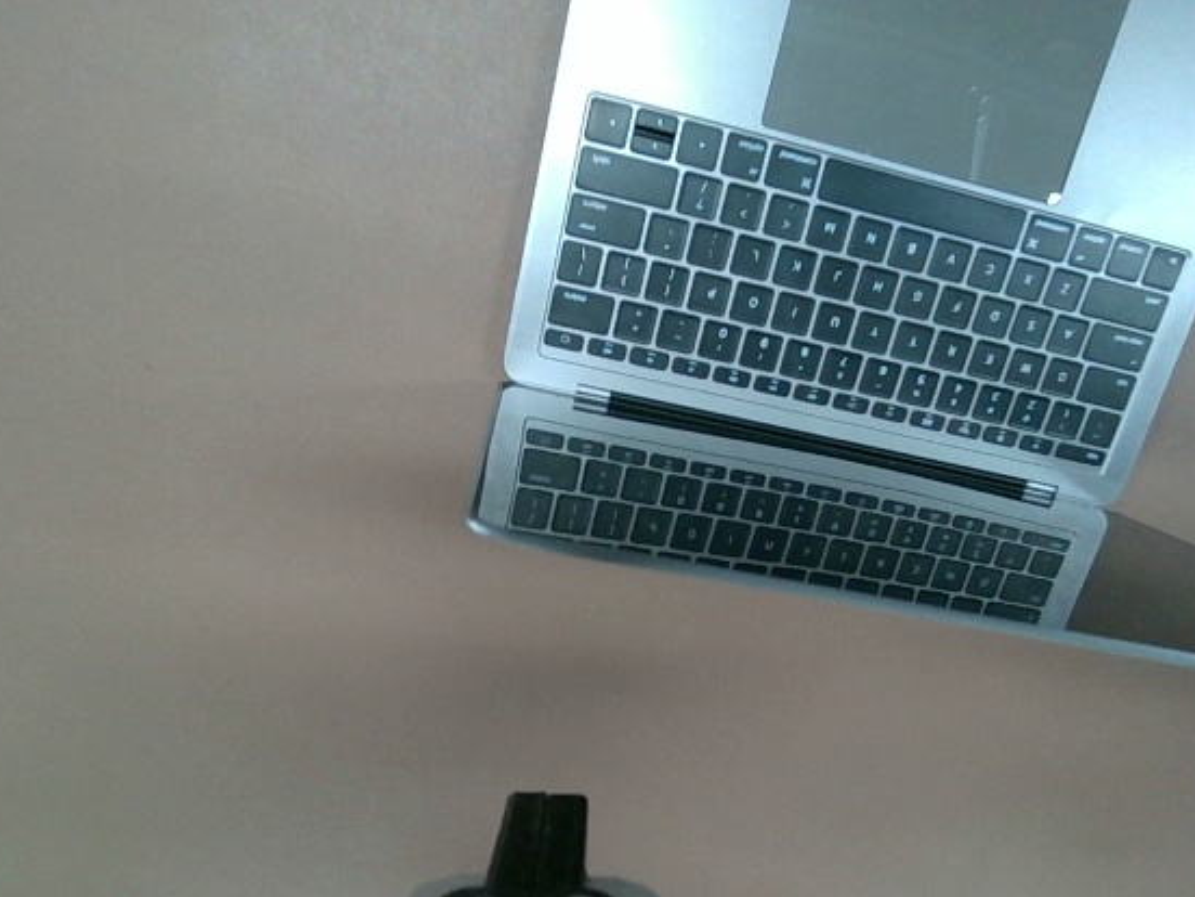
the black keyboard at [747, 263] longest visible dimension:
27.1cm
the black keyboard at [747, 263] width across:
9.9cm
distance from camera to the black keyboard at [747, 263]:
35.3cm
